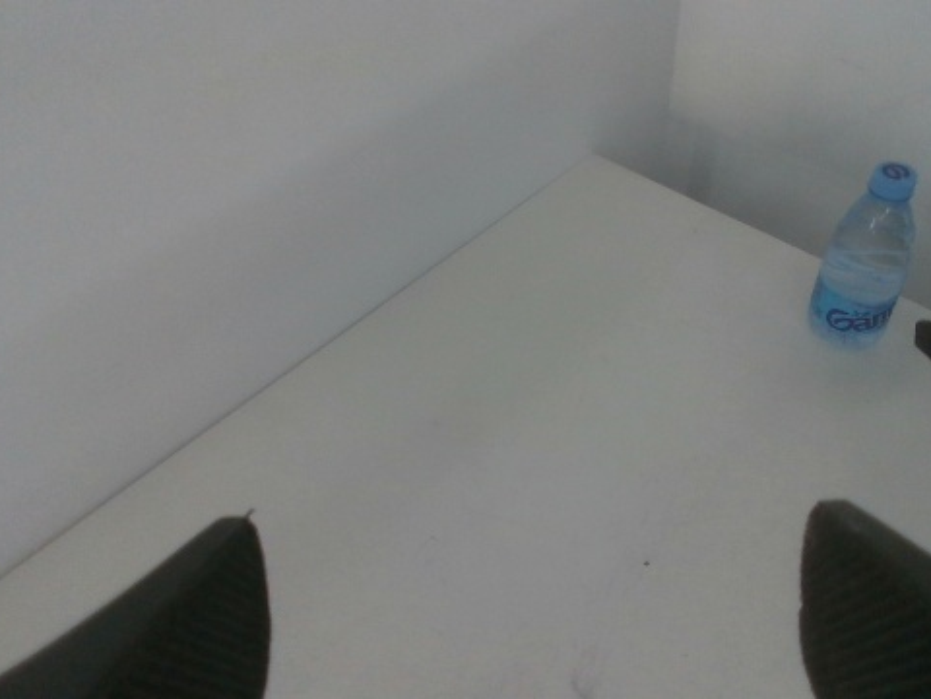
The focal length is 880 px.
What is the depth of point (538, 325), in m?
0.789
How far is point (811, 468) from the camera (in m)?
0.670
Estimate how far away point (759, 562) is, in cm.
62.2
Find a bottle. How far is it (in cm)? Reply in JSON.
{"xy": [862, 257], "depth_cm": 67.1}
